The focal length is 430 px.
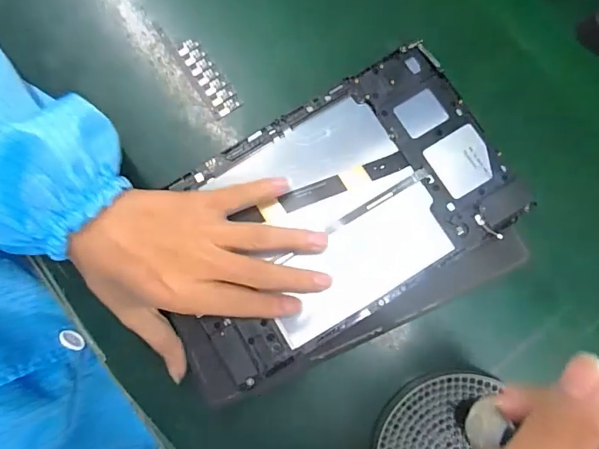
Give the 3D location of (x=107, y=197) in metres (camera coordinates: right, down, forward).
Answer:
(-0.114, -0.016, 0.257)

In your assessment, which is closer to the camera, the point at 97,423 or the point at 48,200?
the point at 48,200

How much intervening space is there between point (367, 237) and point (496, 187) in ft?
1.01

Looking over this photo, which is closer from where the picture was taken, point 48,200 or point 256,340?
point 48,200

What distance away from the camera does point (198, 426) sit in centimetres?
30.3

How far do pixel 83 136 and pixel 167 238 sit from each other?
0.248 feet

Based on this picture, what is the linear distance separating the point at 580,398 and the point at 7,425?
290mm

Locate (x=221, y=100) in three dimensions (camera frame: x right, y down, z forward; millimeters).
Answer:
(-59, -94, 330)

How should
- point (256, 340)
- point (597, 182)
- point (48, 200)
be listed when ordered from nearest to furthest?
point (48, 200) → point (256, 340) → point (597, 182)

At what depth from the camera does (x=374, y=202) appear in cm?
30.1

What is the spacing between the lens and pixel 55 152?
239 millimetres

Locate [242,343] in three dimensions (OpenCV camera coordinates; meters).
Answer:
(-0.038, 0.079, 0.288)

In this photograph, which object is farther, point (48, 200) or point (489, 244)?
point (489, 244)

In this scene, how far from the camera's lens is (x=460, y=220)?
29.5cm

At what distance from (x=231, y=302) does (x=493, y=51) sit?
0.918ft

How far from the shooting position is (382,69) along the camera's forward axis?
0.31 meters

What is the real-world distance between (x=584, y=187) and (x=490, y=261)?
0.10 m

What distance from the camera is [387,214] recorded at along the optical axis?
1.959ft

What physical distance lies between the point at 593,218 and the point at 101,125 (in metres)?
0.35

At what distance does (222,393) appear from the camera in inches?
11.42

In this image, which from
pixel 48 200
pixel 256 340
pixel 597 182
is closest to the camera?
pixel 48 200

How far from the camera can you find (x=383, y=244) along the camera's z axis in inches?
23.45

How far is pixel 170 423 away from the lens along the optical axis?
0.30 meters
